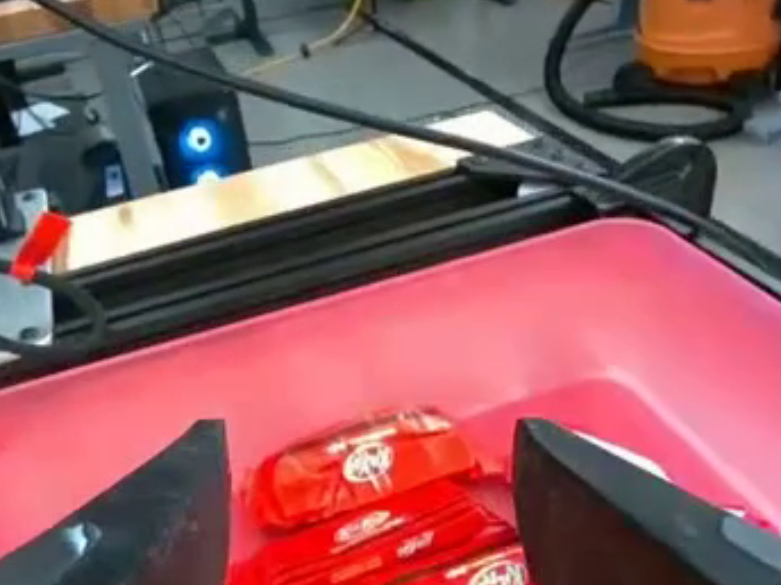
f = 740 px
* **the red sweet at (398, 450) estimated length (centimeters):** 7.9
